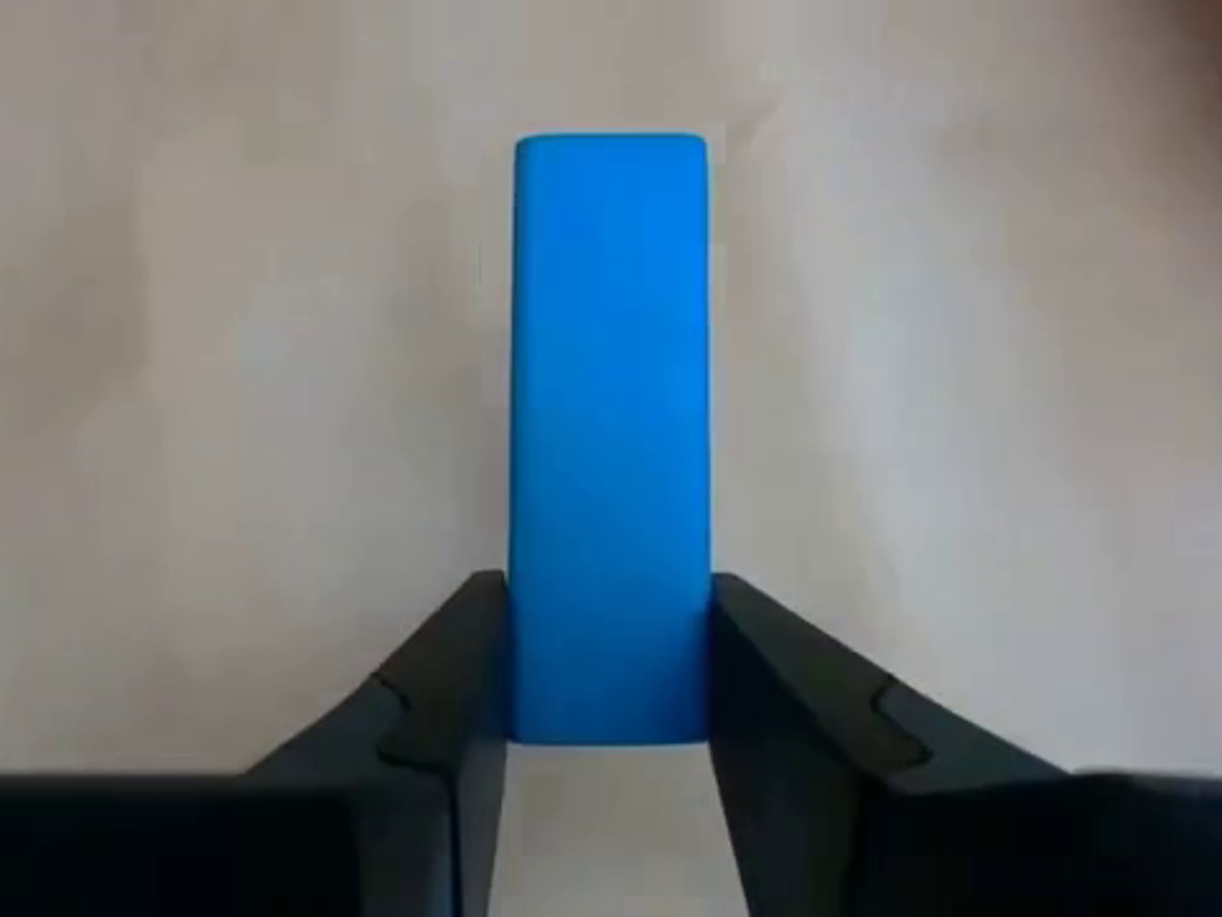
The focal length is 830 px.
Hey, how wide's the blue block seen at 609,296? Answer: 2.3 cm
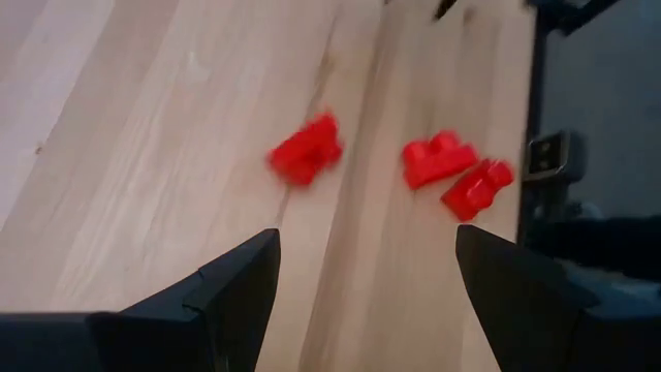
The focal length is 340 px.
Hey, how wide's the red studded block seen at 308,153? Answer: 3.8 cm
